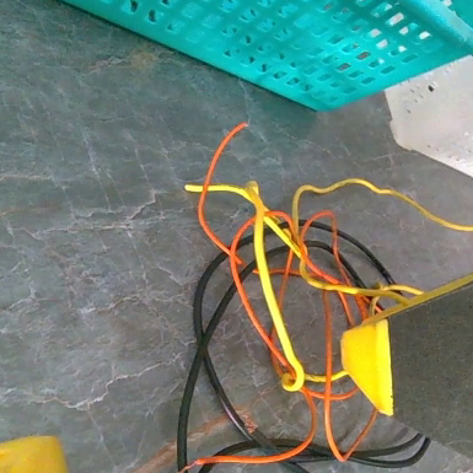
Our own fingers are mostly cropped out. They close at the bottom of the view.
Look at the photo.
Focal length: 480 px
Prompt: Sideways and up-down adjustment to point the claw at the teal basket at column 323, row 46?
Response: right 1.4 cm, then up 7.3 cm

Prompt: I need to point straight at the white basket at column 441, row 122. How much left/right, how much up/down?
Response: right 10.3 cm, then up 2.5 cm

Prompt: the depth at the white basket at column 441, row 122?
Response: 33.7 cm

